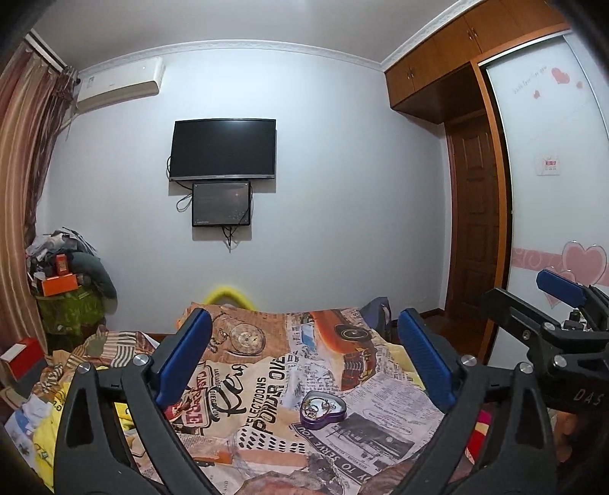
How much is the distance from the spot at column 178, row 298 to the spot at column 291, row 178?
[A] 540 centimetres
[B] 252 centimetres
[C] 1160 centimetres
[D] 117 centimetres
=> [D]
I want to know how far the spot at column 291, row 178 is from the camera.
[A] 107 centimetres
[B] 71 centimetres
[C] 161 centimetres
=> [C]
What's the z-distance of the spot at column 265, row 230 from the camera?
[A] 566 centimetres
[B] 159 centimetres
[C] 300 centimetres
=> [B]
